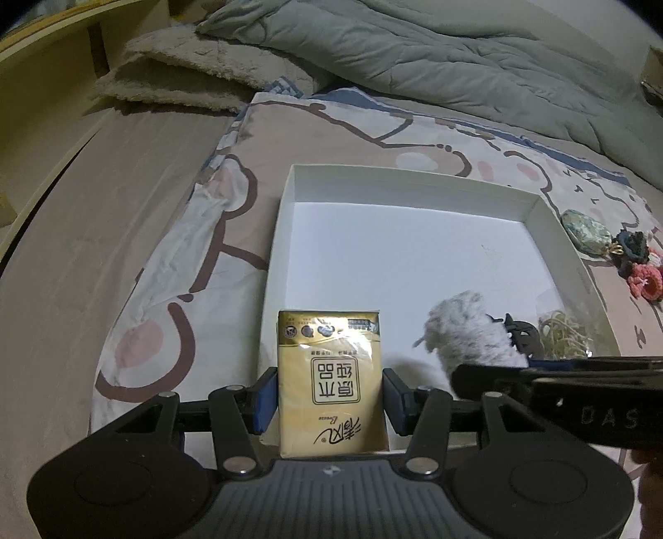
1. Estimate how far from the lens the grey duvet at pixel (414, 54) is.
about 50.0 centimetres
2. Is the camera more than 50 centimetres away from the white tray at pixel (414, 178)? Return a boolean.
false
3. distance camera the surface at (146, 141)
about 40.8 centimetres
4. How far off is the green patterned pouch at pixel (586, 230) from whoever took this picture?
about 32.3 centimetres
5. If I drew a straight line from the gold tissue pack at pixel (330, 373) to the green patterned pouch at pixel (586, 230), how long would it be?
about 43.4 centimetres
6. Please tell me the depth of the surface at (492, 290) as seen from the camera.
about 28.2 centimetres
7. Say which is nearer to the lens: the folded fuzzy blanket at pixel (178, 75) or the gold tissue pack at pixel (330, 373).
the gold tissue pack
